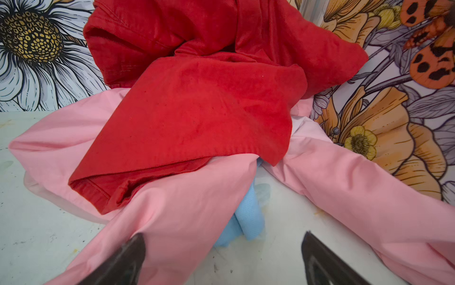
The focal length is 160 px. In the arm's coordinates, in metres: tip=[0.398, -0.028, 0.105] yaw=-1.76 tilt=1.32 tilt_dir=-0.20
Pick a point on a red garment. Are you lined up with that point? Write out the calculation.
Red garment: at (209, 101)
Where the gripper would land if it went straight down: (215, 283)
Error right in the image ≈ -0.016 m
Error up in the image ≈ 0.134 m
Image right, in the arm's axes = (cos(yaw), sin(yaw)) = (cos(-1.76), sin(-1.76)) = (-0.188, -0.982)
Image up, in the arm's axes = (-sin(yaw), cos(yaw)) = (0.982, -0.188)
Move = error right · image right + error up · image up = -0.016 · (-0.188, -0.982) + 0.134 · (0.982, -0.188) = (0.135, -0.009) m
Target = tip + move = (0.398, -0.028) + (0.135, -0.009) = (0.533, -0.037) m
Distance to move = √(0.135² + (-0.009)²) = 0.135 m
Lined up (within 0.02 m)? 0.135 ≥ 0.02, so no
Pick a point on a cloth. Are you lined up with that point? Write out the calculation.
Cloth: at (392, 216)
Where the gripper would land if it went straight down: (215, 283)
Error right in the image ≈ 0.156 m
Error up in the image ≈ 0.032 m
Image right, in the arm's axes = (cos(yaw), sin(yaw)) = (cos(-1.76), sin(-1.76)) = (-0.188, -0.982)
Image up, in the arm's axes = (-sin(yaw), cos(yaw)) = (0.982, -0.188)
Move = error right · image right + error up · image up = 0.156 · (-0.188, -0.982) + 0.032 · (0.982, -0.188) = (0.002, -0.159) m
Target = tip + move = (0.398, -0.028) + (0.002, -0.159) = (0.400, -0.187) m
Distance to move = √(0.002² + (-0.159)²) = 0.159 m
Lined up (within 0.02 m)? 0.159 ≥ 0.02, so no
